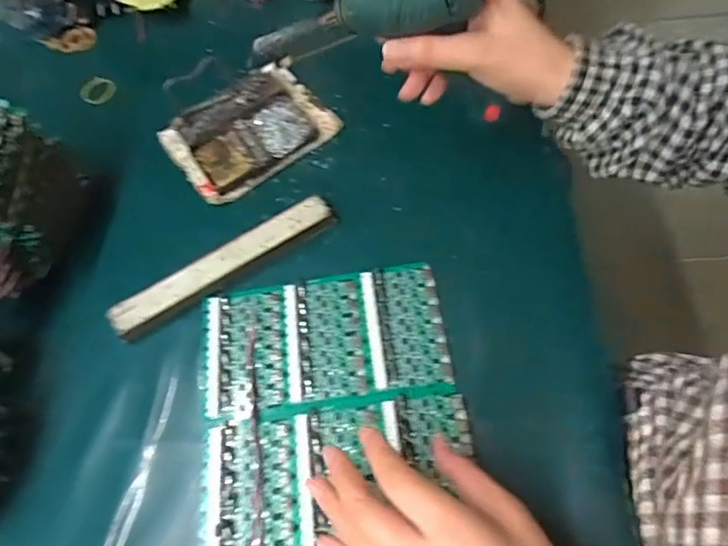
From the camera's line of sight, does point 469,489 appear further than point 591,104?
No

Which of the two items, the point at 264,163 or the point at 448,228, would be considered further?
the point at 264,163

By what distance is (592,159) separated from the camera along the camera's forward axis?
15.87 inches

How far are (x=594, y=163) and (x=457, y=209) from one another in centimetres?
11.2

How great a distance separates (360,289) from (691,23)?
1.59m

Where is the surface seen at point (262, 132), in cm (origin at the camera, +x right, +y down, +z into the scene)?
(-9.8, -13.6, 50.9)

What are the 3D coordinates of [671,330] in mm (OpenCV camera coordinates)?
(510, 96, 874)

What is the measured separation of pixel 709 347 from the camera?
0.84 meters

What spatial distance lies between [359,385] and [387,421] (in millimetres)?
35

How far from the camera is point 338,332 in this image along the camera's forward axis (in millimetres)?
411

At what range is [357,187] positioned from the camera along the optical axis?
47.6 centimetres

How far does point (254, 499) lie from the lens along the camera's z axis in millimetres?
360

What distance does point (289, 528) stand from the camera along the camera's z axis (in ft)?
1.14

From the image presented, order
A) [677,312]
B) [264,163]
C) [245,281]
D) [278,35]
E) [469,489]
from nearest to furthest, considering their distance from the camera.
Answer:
[469,489], [278,35], [245,281], [264,163], [677,312]

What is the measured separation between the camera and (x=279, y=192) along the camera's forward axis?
48.8 centimetres

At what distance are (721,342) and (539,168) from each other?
589 millimetres

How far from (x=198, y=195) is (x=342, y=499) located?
1.033ft

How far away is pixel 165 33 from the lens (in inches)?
23.86

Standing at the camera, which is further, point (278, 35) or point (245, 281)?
point (245, 281)

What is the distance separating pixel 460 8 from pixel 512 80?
63 millimetres

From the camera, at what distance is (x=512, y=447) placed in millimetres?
358

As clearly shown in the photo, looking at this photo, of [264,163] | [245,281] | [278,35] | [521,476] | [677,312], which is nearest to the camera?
[521,476]

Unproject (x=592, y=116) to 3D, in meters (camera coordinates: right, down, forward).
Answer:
(0.156, -0.107, 0.361)
